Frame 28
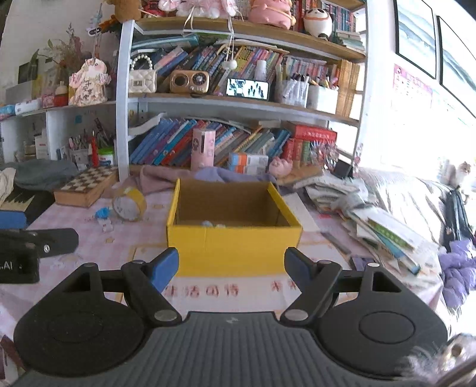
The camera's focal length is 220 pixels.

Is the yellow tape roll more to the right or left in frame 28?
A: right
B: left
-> B: left
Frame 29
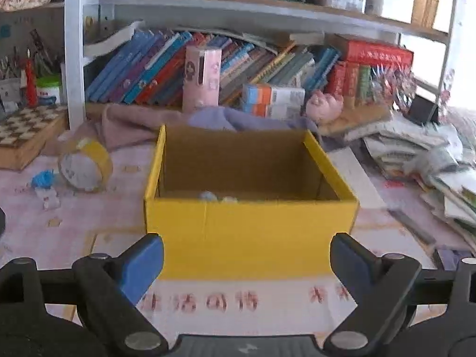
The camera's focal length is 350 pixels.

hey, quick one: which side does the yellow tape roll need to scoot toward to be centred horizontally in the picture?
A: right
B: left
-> A: right
